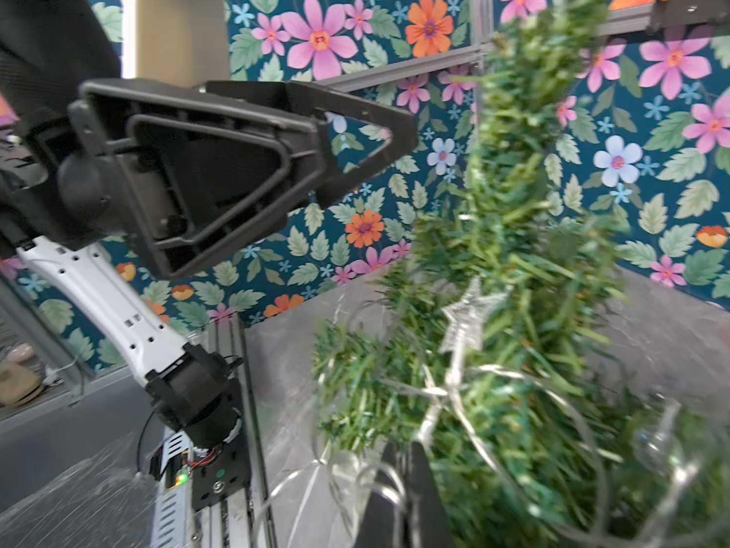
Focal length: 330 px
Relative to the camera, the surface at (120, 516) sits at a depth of 46.8 centimetres.
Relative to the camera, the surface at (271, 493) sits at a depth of 44.1 centimetres.
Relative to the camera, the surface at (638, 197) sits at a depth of 56.2 centimetres.
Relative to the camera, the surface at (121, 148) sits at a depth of 11.2 centimetres.
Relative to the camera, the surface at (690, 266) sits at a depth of 51.9 centimetres.
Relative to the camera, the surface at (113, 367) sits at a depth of 73.9 centimetres.
